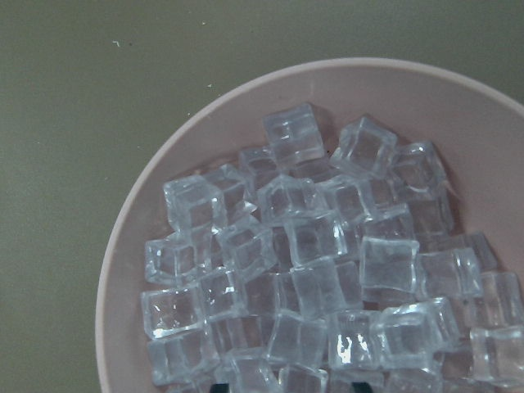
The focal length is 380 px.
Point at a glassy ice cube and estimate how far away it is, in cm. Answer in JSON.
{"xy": [172, 311], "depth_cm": 17.3}
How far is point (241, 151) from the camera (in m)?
0.174
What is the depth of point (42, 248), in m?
0.271
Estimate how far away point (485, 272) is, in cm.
18.0
